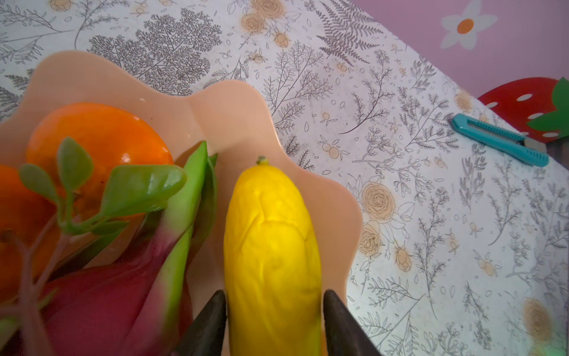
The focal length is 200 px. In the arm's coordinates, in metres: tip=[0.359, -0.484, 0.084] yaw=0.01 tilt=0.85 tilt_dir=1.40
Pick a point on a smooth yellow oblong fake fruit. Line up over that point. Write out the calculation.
Smooth yellow oblong fake fruit: pixel (273, 270)
Going straight down, the gripper lands at: (276, 299)
Offset right in the image ~ -0.007 m
Offset up in the image ~ 0.013 m
Image right, in the arm's axes = (cos(yaw), sin(yaw)) = (cos(0.01), sin(0.01)) = (1.000, 0.010)
Image up, in the arm's axes = (-sin(yaw), cos(yaw)) = (-0.010, 1.000)
Move = offset right * image right + offset up * image up = -0.007 * (1.000, 0.010) + 0.013 * (-0.010, 1.000) = (-0.007, 0.013) m
Goal = tip + move = (0.359, -0.484) + (-0.007, 0.013) = (0.352, -0.471) m
Distance to move = sqrt((-0.007)**2 + 0.013**2) = 0.015 m
Lined up before the move (within 0.02 m)? 0.015 < 0.02, so yes
